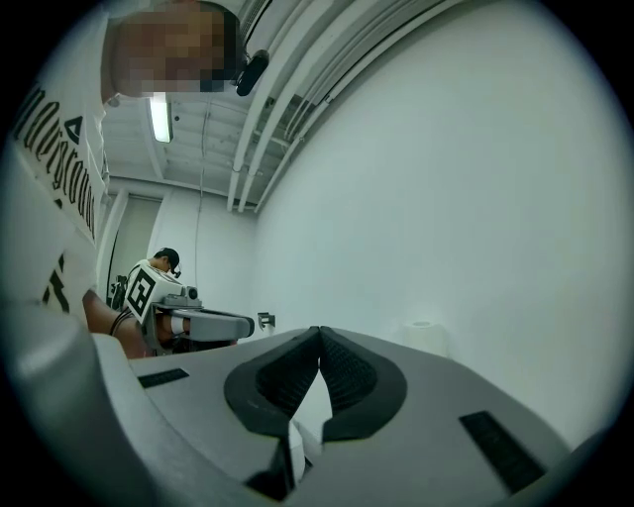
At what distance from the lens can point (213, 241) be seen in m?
1.95

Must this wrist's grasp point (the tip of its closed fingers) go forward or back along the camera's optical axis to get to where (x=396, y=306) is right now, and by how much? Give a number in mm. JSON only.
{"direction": "forward", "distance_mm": 271}

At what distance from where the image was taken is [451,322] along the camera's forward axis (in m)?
0.25

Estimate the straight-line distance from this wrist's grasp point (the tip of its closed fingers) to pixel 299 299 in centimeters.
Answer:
76.8

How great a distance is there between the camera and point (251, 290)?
6.635 ft

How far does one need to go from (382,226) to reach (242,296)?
6.896ft

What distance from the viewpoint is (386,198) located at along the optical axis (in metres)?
0.46

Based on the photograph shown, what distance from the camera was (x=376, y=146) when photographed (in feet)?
1.69

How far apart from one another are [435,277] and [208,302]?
231.6 cm

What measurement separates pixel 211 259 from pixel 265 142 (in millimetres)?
1702

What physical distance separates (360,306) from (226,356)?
0.48 m

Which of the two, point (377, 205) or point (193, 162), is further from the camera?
point (193, 162)

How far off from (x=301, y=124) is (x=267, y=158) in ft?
2.79

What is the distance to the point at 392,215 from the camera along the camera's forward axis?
17.13 inches

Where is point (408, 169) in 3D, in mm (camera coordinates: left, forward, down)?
(-286, 399, -261)

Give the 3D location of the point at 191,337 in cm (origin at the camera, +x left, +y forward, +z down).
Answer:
(15.3, 13.3, 10.3)

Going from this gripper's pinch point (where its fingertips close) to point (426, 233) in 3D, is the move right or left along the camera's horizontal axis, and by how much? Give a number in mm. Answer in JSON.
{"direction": "right", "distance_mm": 290}

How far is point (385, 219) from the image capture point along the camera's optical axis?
45.6cm

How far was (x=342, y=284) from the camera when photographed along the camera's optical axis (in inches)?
22.64

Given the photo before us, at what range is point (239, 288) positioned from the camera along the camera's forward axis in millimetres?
1959

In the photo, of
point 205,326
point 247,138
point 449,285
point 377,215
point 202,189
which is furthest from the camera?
point 202,189

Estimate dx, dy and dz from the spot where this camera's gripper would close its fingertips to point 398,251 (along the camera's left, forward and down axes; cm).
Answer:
(-23.9, 29.7, -5.5)

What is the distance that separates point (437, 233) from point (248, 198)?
262.3cm

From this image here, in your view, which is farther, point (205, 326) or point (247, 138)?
point (247, 138)

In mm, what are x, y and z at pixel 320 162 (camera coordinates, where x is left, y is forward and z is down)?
(-10, 885, -576)

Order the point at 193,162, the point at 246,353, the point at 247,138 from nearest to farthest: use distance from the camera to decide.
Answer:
the point at 246,353 → the point at 247,138 → the point at 193,162

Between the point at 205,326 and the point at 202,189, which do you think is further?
the point at 202,189
